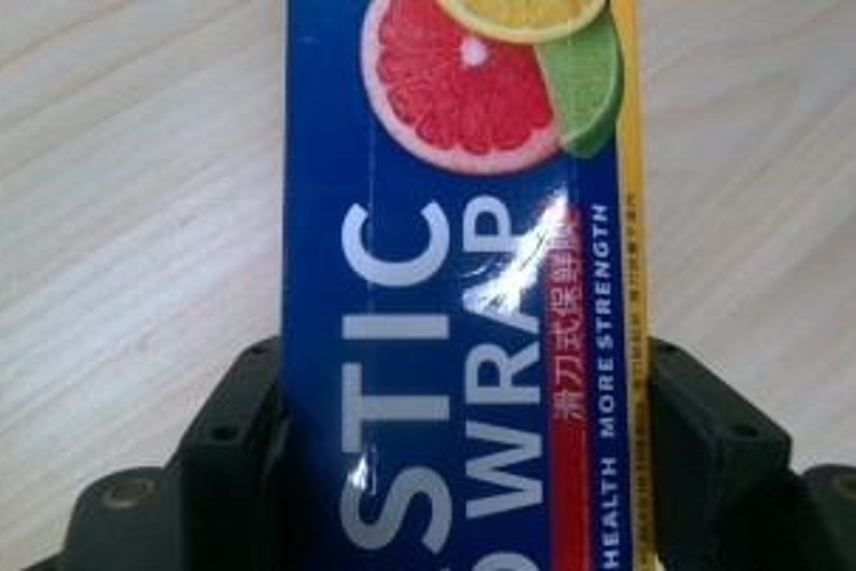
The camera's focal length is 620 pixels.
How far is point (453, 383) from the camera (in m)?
0.087
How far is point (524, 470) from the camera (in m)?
0.085
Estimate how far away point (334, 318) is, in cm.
8.8
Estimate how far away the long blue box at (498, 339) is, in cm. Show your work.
Real span ≈ 5.2 cm
Opposite edges: (281, 339), (645, 339)
Span in the image = 645 - 281 = 364 px
Depth = focal length * real span / span in the image = 620 * 5.2 / 364 = 8.9 cm
